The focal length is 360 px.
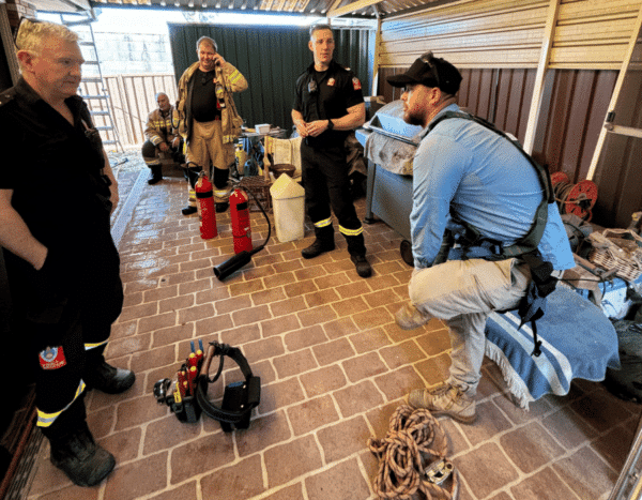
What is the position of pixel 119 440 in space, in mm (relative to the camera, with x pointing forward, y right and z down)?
(2201, -1222, 1154)

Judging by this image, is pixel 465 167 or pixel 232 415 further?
pixel 232 415

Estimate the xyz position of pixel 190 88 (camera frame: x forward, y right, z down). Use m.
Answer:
(4.93, -1.77, -2.19)

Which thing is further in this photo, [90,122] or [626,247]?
[626,247]

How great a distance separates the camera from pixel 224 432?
7.38 feet

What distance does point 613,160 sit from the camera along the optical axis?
3.48 metres

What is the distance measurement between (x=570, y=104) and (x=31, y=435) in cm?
541

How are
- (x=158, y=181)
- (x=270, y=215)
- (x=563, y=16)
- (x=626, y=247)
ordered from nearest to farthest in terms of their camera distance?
(x=626, y=247)
(x=563, y=16)
(x=270, y=215)
(x=158, y=181)

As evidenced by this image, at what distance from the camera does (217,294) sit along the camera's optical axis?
12.0 feet

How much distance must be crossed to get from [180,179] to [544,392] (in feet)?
23.4

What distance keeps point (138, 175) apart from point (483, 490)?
7.96 metres

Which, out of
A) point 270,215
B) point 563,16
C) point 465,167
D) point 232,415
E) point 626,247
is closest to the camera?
point 465,167

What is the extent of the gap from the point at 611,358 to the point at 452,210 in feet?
4.65

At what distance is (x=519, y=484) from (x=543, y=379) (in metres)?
0.61

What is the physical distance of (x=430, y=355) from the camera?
2838 mm

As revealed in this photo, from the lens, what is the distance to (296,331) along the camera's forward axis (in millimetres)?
3123

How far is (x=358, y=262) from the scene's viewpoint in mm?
4062

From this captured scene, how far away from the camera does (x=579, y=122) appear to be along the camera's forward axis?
12.5ft

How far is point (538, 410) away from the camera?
2389 millimetres

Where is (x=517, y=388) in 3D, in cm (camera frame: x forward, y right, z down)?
(232, 125, 88)

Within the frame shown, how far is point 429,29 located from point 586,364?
17.4 feet

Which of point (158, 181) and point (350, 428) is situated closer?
point (350, 428)

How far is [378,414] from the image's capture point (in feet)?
7.74
